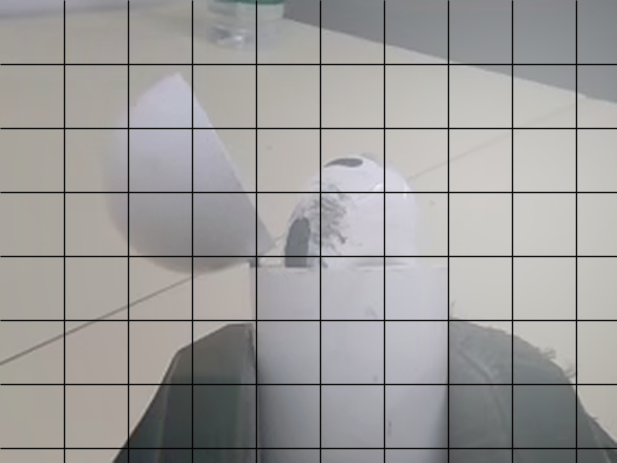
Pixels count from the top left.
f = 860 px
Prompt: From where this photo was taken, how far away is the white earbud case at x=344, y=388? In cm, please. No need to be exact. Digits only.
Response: 8

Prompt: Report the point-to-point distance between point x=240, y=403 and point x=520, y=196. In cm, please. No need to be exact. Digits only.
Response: 40

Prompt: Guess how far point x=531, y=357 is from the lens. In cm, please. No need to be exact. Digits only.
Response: 8

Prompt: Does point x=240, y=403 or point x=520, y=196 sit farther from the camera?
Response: point x=520, y=196

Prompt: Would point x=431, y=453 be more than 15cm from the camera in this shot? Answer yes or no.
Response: no

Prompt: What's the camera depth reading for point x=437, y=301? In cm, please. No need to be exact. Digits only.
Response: 8

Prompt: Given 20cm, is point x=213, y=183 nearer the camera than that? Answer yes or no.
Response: yes

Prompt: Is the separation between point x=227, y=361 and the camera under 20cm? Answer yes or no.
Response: yes

